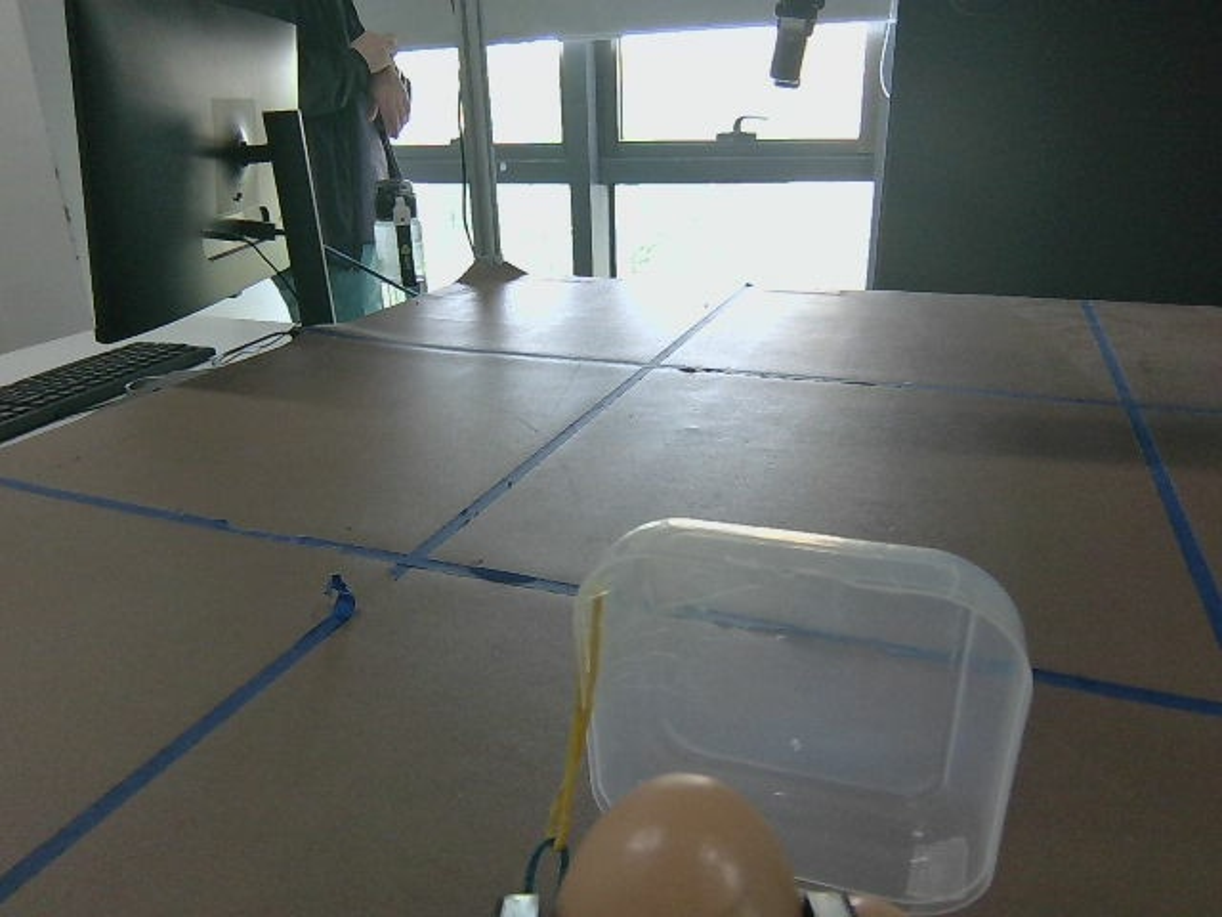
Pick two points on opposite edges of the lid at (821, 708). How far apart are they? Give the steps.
Physical size ~ 10.2 cm
Edge pixels: (600, 662), (1017, 750)
Size in pixels = sqrt((1017 - 600)**2 + (750 - 662)**2) = 426 px
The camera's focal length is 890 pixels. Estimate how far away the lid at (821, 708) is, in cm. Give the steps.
Depth = focal length * physical size / size in pixels = 890 * 10.2 / 426 = 21.3 cm
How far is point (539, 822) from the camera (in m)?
0.313
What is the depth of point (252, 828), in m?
0.314
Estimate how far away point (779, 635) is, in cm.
21.3
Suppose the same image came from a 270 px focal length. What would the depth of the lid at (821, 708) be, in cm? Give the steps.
Depth = focal length * physical size / size in pixels = 270 * 10.2 / 426 = 6.5 cm
